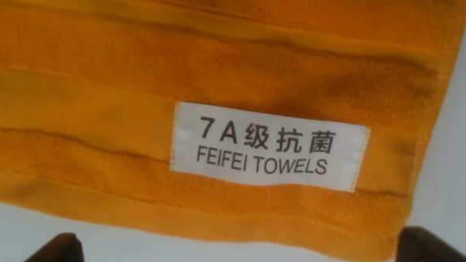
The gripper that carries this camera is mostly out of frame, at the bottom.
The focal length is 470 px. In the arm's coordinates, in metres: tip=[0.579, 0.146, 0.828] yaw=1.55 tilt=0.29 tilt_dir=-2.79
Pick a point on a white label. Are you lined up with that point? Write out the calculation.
White label: pixel (237, 146)
Where the gripper would land: (246, 180)
Gap right in the picture: about -0.004 m
Gap up in the picture: about 0.014 m
Picture right, in the arm's axes = (cos(yaw), sin(yaw)) = (cos(1.55), sin(1.55)) = (0.021, 1.000)
Picture up, in the arm's axes = (-sin(yaw), cos(yaw)) = (-1.000, 0.021)
Move = gap right * picture right + gap up * picture up = -0.004 * (0.021, 1.000) + 0.014 * (-1.000, 0.021) = (-0.014, -0.004) m
Target = tip + move = (0.579, 0.146) + (-0.014, -0.004) = (0.565, 0.142) m
Distance to move = sqrt((-0.014)^2 + (-0.004)^2) = 0.015 m
Lined up (within 0.02 m)? 0.015 < 0.02, so yes
